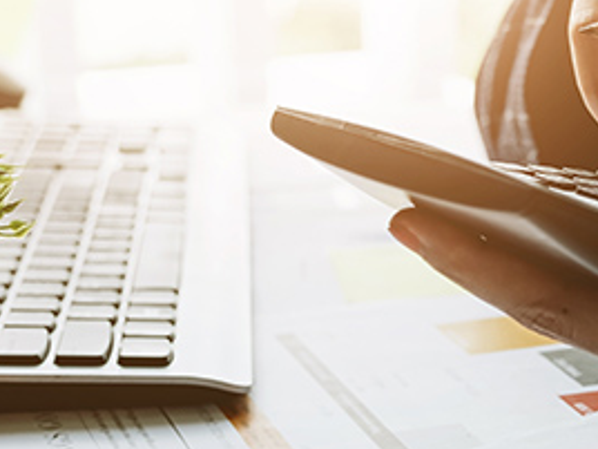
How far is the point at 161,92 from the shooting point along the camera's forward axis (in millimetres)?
2212

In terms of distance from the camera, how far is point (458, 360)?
2.30 feet

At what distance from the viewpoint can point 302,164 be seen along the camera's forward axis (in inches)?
47.1

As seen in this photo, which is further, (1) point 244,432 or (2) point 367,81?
(2) point 367,81

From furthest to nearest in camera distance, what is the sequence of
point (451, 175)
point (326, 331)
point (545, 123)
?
point (545, 123), point (326, 331), point (451, 175)

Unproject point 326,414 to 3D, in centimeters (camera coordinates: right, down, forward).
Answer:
(1, 9, 63)

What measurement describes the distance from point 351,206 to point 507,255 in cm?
54

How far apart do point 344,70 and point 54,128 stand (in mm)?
1224

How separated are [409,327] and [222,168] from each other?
12.5 inches

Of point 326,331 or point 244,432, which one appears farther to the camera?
point 326,331

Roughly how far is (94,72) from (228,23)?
11.0 inches

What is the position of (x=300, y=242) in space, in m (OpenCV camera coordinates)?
(0.00, 0.01, 0.95)

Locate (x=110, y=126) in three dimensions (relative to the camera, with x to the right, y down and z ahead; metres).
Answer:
(-0.16, -0.08, 1.12)

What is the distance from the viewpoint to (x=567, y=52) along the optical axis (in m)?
0.93

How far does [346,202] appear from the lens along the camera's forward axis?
3.47 ft

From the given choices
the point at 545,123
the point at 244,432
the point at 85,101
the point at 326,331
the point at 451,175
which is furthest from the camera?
the point at 85,101

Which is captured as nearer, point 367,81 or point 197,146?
point 197,146

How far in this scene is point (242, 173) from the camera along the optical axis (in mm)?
1032

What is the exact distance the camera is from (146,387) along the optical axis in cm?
63

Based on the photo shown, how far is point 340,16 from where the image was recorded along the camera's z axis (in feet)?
8.72

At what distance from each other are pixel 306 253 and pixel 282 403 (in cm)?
28

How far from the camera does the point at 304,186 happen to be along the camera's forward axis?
111cm

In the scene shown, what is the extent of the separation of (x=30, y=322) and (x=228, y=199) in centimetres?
31
